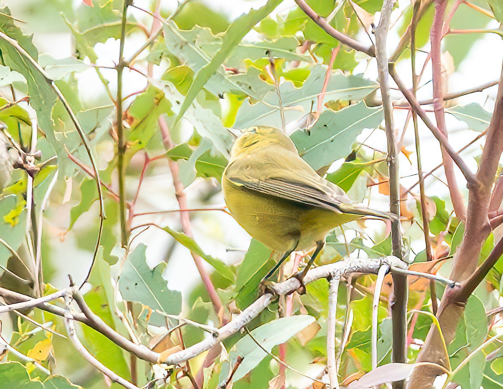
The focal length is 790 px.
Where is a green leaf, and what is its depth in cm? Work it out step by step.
Location: (302, 98)
Edges: (236, 118), (373, 82)
Size in the image = sqrt((373 - 236)^2 + (118 - 82)^2) = 142 px
Physical size: about 7.6 cm
Depth = focal length * physical size / size in the image = 790 * 7.6 / 142 = 42.3 cm
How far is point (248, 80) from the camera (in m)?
0.419
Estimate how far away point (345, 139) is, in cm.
40.8
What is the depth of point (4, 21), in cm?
36.0
